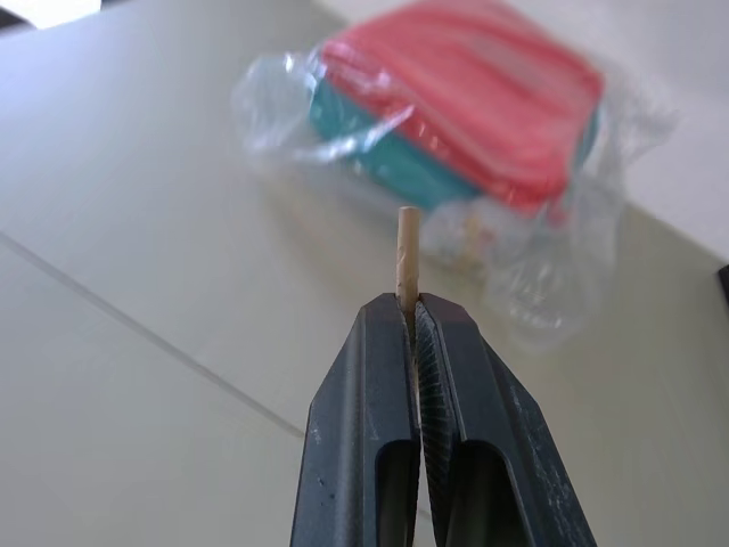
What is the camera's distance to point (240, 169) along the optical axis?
325 mm

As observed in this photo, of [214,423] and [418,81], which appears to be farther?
[418,81]

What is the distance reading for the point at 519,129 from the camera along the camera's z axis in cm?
32.9

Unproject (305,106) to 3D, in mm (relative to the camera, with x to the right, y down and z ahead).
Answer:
(-44, -124, 334)

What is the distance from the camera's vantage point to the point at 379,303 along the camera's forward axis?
0.087 metres

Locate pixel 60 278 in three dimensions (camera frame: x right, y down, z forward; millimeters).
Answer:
(-160, 2, 236)

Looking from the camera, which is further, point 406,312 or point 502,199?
point 502,199

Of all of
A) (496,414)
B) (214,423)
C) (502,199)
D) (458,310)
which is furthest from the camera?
(502,199)

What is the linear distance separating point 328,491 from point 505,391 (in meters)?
0.029

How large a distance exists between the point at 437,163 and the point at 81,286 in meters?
0.218

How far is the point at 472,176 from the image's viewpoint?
287mm

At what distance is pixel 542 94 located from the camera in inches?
14.86

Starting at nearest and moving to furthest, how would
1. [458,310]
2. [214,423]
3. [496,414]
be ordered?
[496,414] → [458,310] → [214,423]

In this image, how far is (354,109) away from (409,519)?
28.1 centimetres

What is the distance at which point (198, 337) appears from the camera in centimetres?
24.1

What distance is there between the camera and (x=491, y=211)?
288mm

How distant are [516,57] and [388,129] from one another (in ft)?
0.644

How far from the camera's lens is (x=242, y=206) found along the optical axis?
307 mm

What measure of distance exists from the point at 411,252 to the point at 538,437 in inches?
1.93

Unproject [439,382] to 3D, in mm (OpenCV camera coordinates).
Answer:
(11, 16, 68)

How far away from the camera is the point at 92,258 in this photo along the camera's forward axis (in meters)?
0.249

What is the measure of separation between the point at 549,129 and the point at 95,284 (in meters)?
0.324

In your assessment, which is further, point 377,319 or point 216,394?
point 216,394
